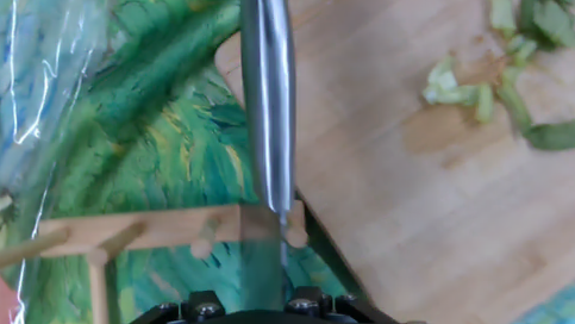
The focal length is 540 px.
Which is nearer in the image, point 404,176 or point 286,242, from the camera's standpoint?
point 286,242

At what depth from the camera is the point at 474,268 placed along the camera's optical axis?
0.336 m

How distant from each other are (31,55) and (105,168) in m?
0.082

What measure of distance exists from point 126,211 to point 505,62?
0.246 m

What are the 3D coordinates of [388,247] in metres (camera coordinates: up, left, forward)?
(-0.051, -0.061, 0.329)

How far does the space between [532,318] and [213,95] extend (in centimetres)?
24.8

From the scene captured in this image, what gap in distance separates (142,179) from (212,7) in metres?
0.113

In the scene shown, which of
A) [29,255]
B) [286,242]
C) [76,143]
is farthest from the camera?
[76,143]

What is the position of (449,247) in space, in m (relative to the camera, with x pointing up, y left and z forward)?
(-0.052, -0.098, 0.333)

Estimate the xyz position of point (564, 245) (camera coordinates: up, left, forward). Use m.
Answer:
(-0.051, -0.170, 0.341)

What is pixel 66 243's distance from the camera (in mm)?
318

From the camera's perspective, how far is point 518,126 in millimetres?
332

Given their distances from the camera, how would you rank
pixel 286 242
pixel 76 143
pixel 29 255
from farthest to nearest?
1. pixel 76 143
2. pixel 29 255
3. pixel 286 242

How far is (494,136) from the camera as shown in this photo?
0.331m

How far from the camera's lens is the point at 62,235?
0.315 meters

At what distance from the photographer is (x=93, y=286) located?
1.061 feet

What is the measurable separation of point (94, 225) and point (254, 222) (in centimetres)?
10.1

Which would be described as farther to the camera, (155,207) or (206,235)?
(155,207)

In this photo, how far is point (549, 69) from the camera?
1.085ft

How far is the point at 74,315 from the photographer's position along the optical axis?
1.087 feet

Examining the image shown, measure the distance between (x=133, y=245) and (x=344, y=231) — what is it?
0.417ft

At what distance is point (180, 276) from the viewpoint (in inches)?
13.18

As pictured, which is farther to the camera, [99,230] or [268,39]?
[99,230]
